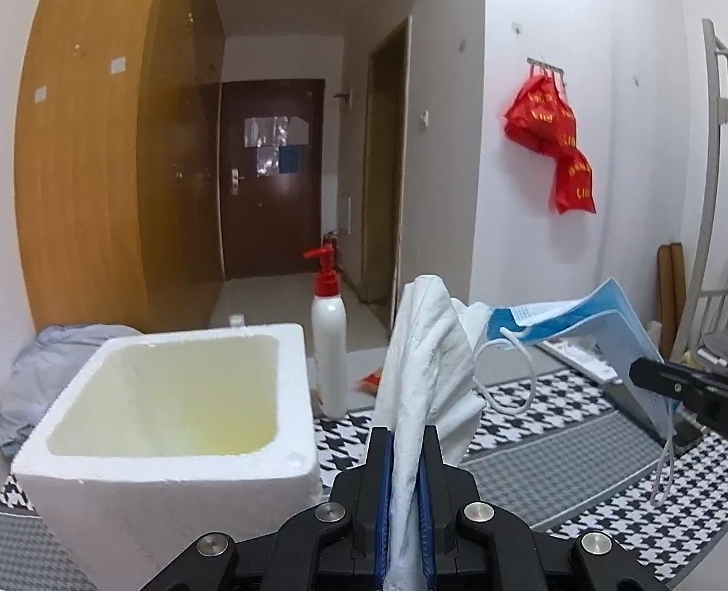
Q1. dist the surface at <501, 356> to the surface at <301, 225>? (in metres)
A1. ~3.52m

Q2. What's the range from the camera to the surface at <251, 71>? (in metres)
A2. ~3.28m

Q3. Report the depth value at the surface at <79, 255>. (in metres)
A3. ~1.17m

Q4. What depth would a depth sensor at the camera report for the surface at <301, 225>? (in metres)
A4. ~3.90m

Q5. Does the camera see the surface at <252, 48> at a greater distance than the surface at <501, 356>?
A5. yes

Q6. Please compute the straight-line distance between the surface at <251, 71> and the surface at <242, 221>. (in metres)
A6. ~1.57m

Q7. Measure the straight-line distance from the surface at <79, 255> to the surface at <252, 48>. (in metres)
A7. ~3.11m

